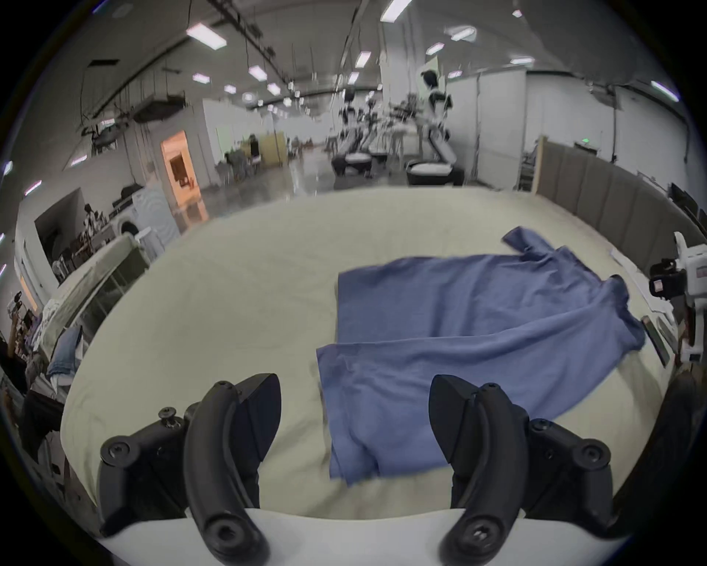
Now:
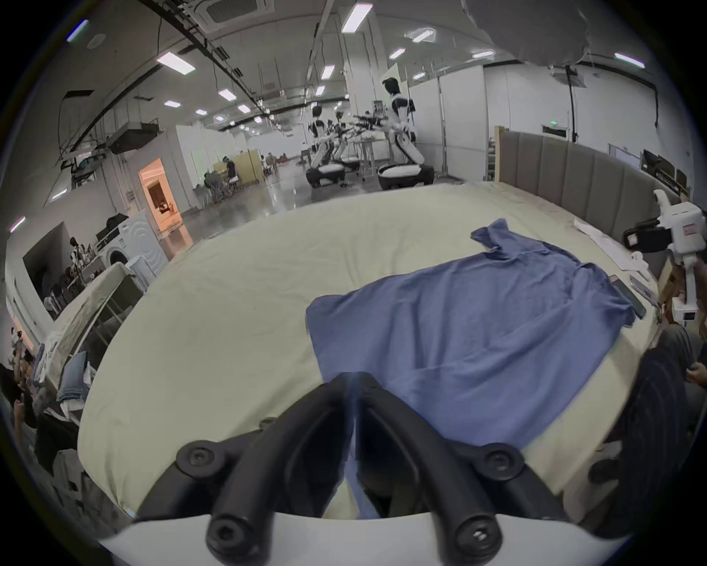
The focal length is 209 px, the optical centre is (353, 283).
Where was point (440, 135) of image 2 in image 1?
[474, 137]
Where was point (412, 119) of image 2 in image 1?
[447, 116]
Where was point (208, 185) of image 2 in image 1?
[231, 162]
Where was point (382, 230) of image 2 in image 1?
[419, 230]
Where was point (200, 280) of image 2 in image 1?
[206, 262]
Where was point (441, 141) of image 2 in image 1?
[474, 143]
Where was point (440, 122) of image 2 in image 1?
[475, 124]
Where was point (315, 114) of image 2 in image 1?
[347, 100]
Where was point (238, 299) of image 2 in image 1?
[244, 291]
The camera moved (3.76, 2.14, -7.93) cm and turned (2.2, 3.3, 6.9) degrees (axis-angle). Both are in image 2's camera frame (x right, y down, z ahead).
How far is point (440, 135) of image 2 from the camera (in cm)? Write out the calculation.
In image 1: (474, 137)
Lens distortion: too large to triangulate
Depth by eye ≈ 273.4 cm
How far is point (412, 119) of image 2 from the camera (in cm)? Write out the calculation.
In image 1: (447, 116)
Lens distortion: too large to triangulate
Depth by eye ≈ 324.6 cm
